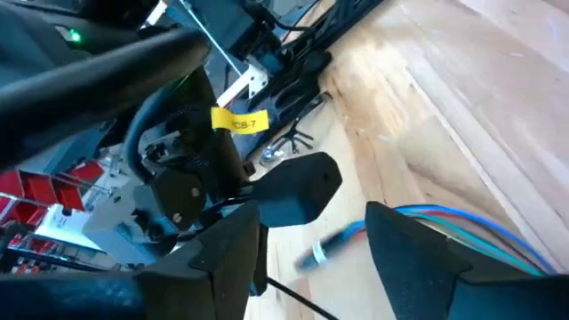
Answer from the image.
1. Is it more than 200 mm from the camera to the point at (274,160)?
Yep
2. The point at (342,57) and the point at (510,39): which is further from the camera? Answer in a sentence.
Between the point at (342,57) and the point at (510,39), the object deeper in the scene is the point at (342,57).
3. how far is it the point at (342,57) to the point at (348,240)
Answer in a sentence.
The point at (348,240) lies at a distance from the point at (342,57) of about 305 mm.
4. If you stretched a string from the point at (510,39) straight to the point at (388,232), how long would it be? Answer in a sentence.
The distance separating the point at (510,39) and the point at (388,232) is roughly 297 mm.
